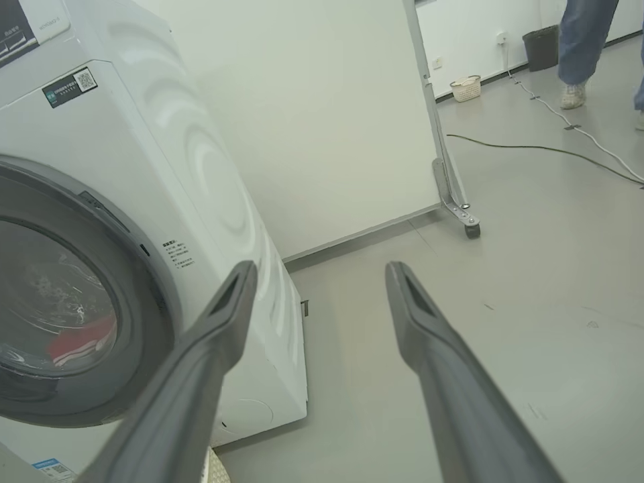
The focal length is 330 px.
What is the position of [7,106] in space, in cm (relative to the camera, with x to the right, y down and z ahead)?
(-36.6, -15.7, 37.1)

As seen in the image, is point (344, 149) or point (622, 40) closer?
point (344, 149)

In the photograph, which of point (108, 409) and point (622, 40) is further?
point (622, 40)

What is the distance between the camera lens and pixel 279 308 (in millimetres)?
756

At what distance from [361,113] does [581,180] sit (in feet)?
2.577

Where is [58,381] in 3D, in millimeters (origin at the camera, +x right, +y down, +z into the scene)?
(-451, 238, 525)

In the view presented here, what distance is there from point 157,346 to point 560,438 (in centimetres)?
62.8

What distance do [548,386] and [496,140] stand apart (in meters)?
1.503

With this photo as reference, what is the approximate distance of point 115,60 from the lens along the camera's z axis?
16.23 inches

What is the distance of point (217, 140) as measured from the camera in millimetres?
781

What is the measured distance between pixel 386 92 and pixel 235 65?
0.425 m

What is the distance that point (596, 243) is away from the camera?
0.855 meters

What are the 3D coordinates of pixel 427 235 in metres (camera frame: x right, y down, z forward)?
(0.364, -0.020, 1.174)

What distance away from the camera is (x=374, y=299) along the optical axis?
962 millimetres

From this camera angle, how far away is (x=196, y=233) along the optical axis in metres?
0.468

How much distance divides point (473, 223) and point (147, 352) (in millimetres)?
924

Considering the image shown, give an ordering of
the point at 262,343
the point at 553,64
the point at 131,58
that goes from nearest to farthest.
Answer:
the point at 131,58 → the point at 262,343 → the point at 553,64

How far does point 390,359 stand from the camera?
2.445ft

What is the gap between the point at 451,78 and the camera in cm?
292.0

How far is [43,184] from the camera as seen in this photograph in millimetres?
377

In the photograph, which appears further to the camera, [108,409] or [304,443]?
[304,443]

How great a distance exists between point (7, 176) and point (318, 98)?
779mm

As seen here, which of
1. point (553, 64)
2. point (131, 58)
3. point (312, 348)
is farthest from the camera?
point (553, 64)
